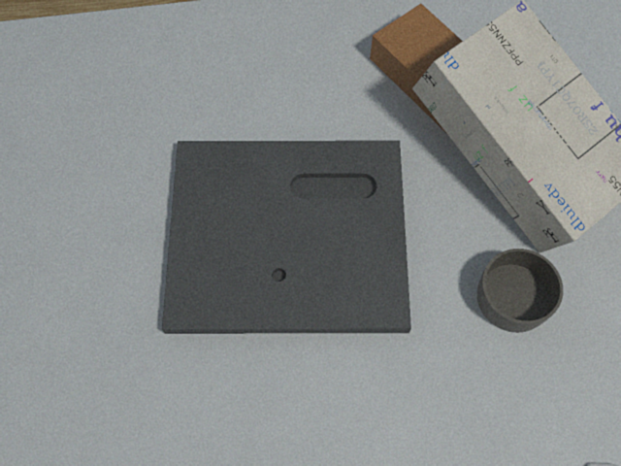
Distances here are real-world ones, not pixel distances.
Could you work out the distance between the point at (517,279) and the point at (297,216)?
approx. 0.149 m
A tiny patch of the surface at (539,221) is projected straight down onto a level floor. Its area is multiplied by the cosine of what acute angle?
approx. 90 degrees
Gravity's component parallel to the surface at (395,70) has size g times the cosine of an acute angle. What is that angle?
approx. 0 degrees
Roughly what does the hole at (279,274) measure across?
approx. 0.009 m
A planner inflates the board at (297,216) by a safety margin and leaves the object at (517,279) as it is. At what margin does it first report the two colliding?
approx. 0.044 m
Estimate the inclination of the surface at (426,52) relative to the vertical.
approx. 90 degrees
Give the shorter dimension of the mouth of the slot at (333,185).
approx. 0.019 m
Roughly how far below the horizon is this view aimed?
approx. 66 degrees
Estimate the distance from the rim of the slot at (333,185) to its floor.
approx. 0.006 m
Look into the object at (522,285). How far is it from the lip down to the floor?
approx. 0.021 m
